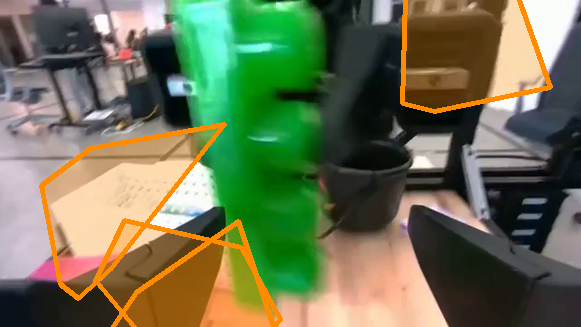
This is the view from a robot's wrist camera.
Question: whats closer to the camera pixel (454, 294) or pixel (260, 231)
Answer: pixel (454, 294)

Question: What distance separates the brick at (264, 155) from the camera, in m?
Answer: roughly 0.10 m

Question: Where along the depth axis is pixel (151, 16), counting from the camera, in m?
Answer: roughly 4.52 m

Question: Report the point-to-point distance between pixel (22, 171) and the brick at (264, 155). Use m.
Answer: roughly 4.00 m

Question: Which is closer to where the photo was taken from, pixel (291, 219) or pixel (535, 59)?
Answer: pixel (291, 219)

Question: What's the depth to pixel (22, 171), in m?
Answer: roughly 2.99 m

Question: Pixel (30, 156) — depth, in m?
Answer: roughly 3.34 m

